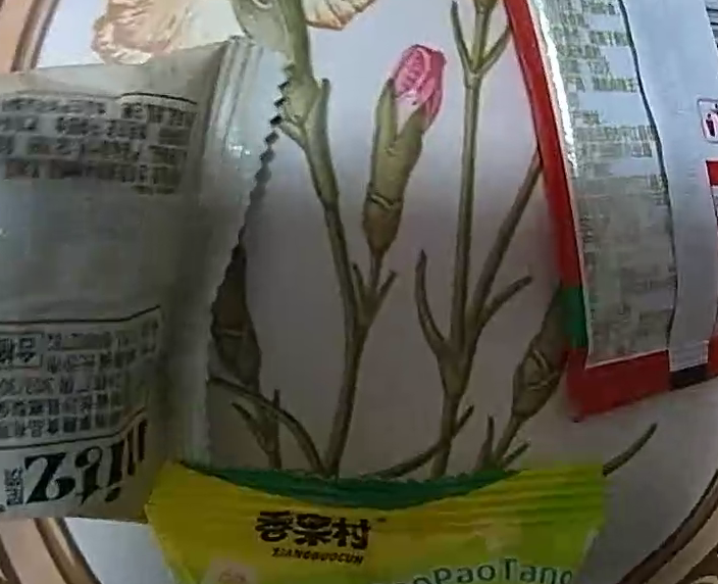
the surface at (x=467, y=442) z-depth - 10.5cm
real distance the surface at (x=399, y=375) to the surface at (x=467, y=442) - 1.7cm
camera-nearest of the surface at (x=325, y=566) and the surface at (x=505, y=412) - The surface at (x=325, y=566)
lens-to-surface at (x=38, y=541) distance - 9.5cm
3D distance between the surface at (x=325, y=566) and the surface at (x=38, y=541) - 5.8cm
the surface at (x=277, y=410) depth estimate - 10.1cm
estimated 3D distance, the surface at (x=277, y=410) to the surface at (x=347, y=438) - 1.3cm
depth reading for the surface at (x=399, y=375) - 10.4cm
